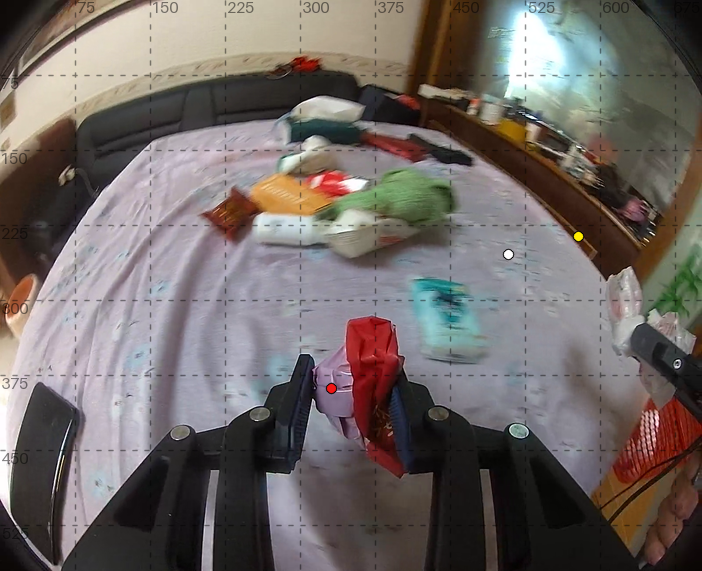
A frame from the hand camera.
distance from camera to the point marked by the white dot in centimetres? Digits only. 33.3
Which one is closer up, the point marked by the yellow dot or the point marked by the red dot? point marked by the red dot
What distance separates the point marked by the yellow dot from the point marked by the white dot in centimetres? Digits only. 46.7
